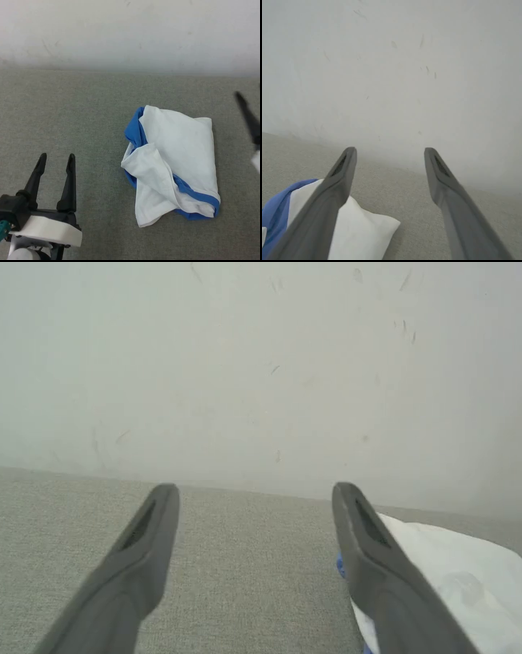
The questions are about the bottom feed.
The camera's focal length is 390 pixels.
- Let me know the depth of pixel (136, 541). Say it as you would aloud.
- Nine centimetres.
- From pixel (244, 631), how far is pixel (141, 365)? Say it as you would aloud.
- Thirty-eight centimetres.
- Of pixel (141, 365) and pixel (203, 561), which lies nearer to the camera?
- Pixel (203, 561).
